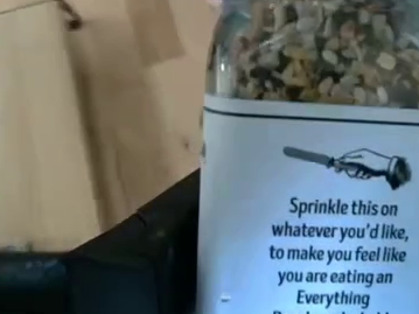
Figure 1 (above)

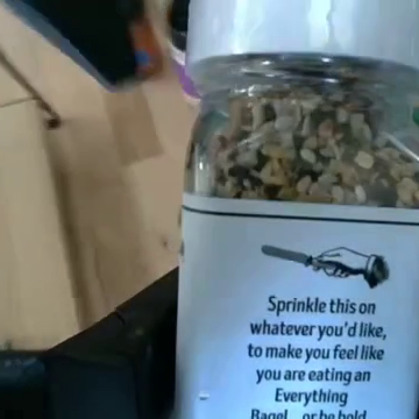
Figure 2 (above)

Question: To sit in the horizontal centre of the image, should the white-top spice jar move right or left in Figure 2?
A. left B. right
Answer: A.

